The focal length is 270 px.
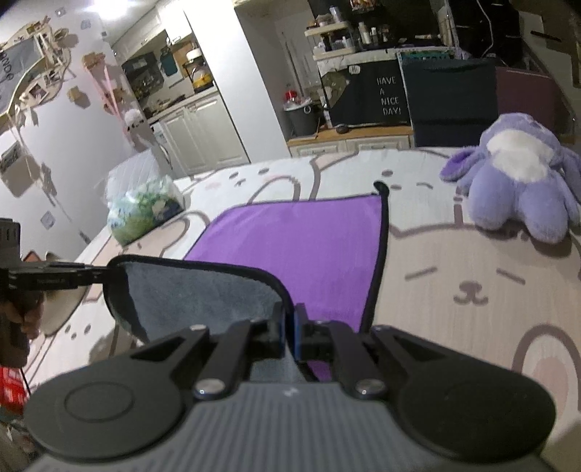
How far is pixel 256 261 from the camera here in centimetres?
33.5

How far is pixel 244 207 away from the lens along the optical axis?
45.0 cm

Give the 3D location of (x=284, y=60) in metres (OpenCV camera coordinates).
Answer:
(-0.045, -1.630, 1.960)

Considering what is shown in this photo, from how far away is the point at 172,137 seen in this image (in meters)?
2.522

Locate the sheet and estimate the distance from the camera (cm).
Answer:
(471, 290), 21.1 cm

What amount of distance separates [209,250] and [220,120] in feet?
7.200

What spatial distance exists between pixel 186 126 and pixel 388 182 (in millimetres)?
2540

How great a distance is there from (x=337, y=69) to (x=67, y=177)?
5.859 feet

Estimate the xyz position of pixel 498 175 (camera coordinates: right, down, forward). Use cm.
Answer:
(22.8, -7.8, 22.3)

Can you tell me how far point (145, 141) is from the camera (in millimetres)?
1087

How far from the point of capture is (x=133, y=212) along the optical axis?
491mm

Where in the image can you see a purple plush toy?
[520,188]

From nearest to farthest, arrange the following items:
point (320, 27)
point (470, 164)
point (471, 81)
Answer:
point (470, 164) → point (471, 81) → point (320, 27)

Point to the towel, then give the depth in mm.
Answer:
[309, 247], 326 mm

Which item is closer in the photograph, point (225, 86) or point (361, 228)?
point (361, 228)

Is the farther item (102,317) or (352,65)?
(352,65)

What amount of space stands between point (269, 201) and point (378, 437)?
1.357 ft

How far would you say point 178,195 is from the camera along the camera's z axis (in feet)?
1.828

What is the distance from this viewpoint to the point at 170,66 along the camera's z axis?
234.9 cm

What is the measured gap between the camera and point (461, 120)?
796 mm
